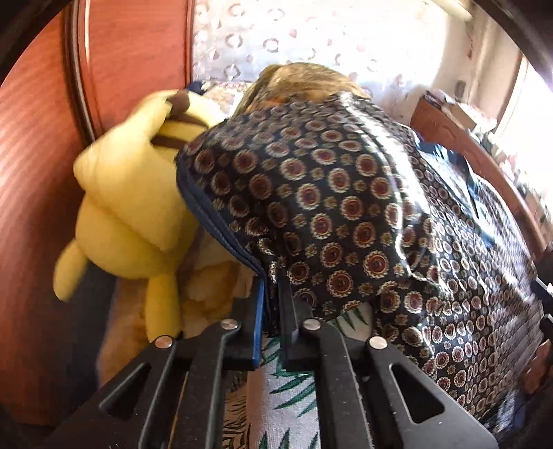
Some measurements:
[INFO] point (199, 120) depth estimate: 33 cm
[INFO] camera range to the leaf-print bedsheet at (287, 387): 10 cm
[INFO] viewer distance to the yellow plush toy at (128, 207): 21 cm
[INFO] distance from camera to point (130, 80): 39 cm
